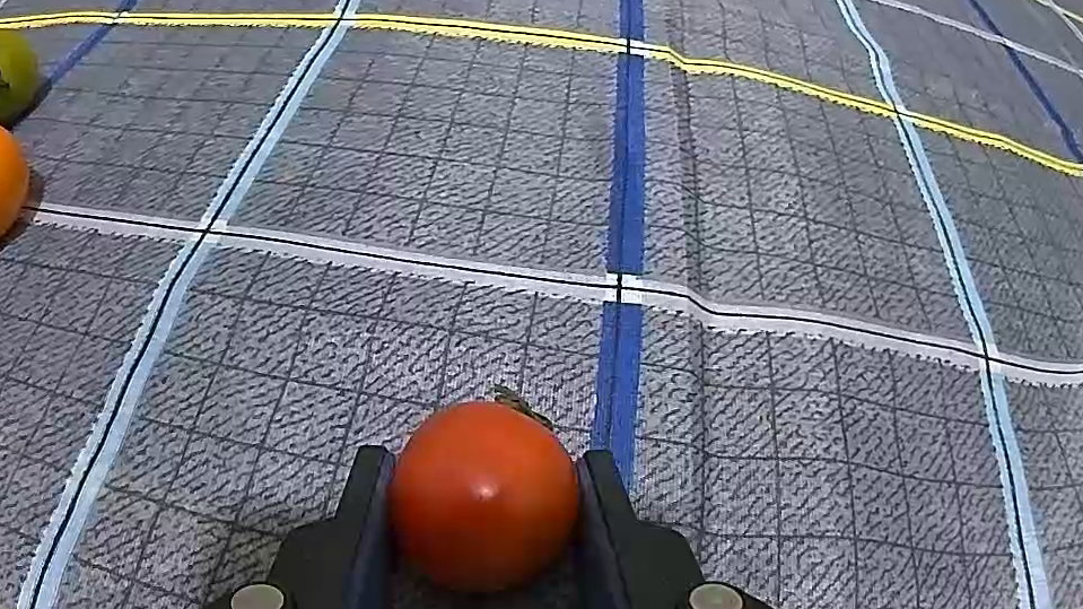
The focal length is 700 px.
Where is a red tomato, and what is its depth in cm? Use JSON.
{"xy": [485, 506], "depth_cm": 9.9}
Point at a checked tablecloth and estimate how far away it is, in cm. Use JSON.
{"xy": [488, 92], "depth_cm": 20.7}
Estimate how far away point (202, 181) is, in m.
0.182
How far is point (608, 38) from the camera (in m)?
0.229
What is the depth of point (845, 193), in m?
0.182
